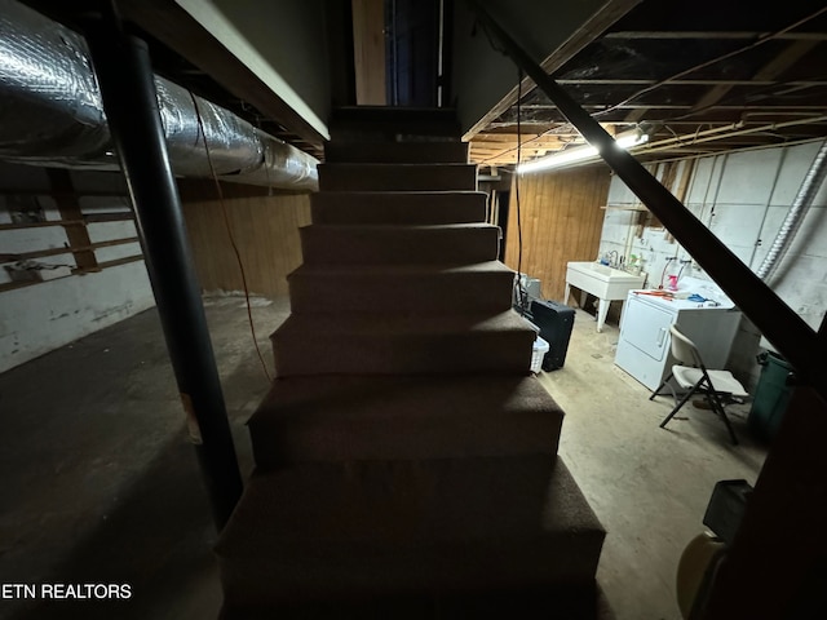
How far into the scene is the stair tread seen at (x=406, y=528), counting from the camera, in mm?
1078 millimetres.

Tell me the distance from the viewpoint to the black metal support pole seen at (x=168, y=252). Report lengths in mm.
Estimated at 1078 millimetres.

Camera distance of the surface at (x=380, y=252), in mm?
About 1664 millimetres from the camera.

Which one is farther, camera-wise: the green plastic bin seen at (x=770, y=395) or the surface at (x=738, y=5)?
The green plastic bin seen at (x=770, y=395) sits farther back.

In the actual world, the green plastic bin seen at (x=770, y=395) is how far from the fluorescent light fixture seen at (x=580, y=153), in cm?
Just about 205.8 centimetres.

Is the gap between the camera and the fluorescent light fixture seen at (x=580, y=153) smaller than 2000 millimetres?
no

